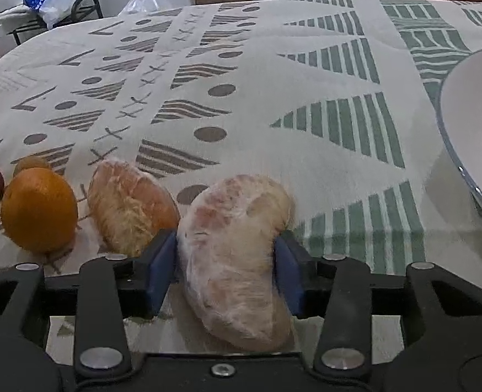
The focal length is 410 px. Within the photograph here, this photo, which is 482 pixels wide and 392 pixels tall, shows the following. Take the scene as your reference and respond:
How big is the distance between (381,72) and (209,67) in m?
0.125

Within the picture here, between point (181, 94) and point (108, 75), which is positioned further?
point (108, 75)

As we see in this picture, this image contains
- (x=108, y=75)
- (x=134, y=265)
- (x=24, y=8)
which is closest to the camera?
(x=134, y=265)

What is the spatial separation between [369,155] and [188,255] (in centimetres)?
12.2

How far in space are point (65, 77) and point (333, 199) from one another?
0.279 m

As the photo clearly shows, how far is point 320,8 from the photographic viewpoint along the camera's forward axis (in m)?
0.382

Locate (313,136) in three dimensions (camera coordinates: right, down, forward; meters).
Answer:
(0.040, -0.032, 0.224)

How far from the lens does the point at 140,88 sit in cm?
29.8

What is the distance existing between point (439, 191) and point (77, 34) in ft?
1.467

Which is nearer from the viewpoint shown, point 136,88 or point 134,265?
point 134,265

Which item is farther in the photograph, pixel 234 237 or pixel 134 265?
pixel 234 237

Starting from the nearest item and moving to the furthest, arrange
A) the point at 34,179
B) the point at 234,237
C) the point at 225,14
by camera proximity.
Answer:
1. the point at 234,237
2. the point at 34,179
3. the point at 225,14

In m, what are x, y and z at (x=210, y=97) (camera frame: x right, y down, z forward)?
(-0.020, -0.065, 0.267)

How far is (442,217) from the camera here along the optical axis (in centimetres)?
16.9

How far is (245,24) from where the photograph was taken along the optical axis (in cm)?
37.5

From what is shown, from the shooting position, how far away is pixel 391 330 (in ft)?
0.416

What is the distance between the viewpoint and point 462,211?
0.556 feet

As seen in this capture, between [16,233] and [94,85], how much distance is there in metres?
0.184

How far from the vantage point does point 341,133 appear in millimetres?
223

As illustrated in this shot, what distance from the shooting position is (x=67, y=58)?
38.9cm

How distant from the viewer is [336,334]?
0.068 m

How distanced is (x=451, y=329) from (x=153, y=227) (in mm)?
134

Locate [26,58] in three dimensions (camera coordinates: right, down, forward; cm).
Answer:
(-25.4, -15.6, 41.9)
